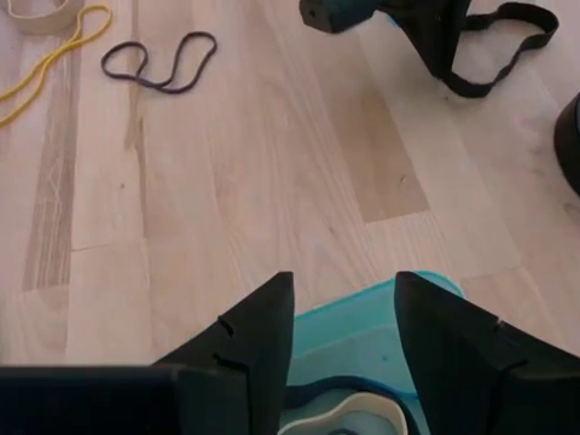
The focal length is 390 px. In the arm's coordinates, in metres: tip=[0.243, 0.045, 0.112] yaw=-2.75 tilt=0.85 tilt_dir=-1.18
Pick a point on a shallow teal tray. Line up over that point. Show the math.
Shallow teal tray: pixel (344, 332)
Where the gripper would land: (324, 357)
Error right in the picture ≈ 0.012 m
Error up in the picture ≈ 0.014 m
Picture right, in the arm's axes = (cos(yaw), sin(yaw)) = (cos(-2.75), sin(-2.75)) = (-0.924, -0.382)
Picture up, in the arm's axes = (-sin(yaw), cos(yaw)) = (0.382, -0.924)
Move = error right × picture right + error up × picture up = 0.012 × (-0.924, -0.382) + 0.014 × (0.382, -0.924) = (-0.006, -0.018) m
Target = tip + move = (0.243, 0.045) + (-0.006, -0.018) = (0.237, 0.027) m
Distance to move = √((-0.006)² + (-0.018)²) = 0.019 m
Already lined up (within 0.02 m)? 0.019 < 0.02, so yes
